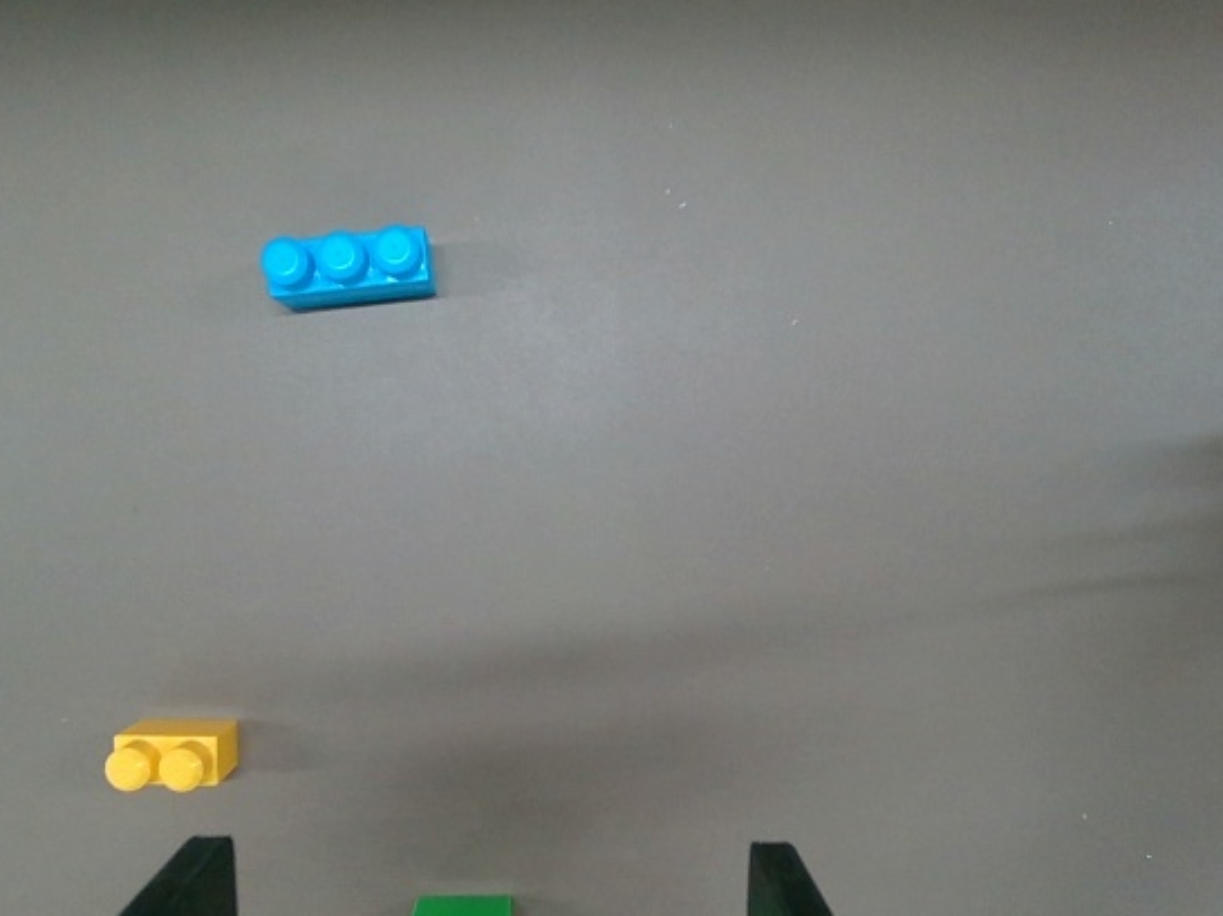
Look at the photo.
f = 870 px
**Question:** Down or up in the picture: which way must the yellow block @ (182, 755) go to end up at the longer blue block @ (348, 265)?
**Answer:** Up.

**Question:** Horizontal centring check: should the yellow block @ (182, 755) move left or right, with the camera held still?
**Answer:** Right.

